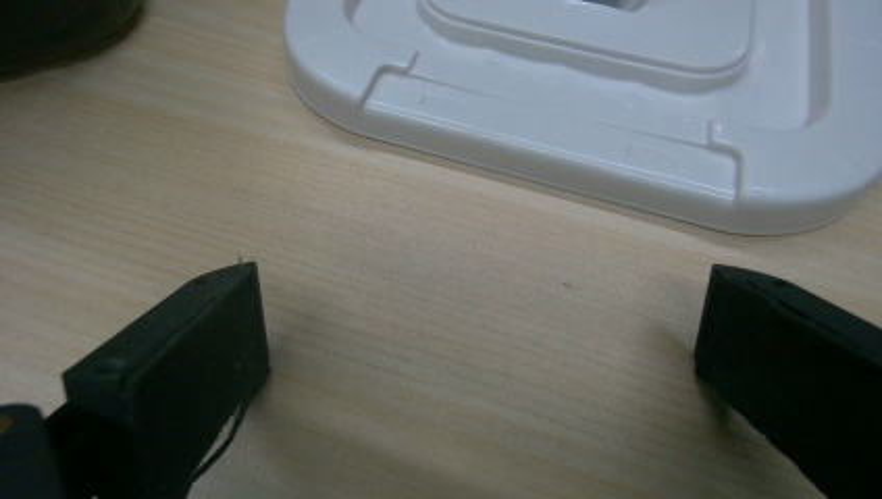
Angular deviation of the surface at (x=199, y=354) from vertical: 6 deg
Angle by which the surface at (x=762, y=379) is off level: 84 deg
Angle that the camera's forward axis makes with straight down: 27 deg
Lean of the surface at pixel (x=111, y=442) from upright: 52 deg
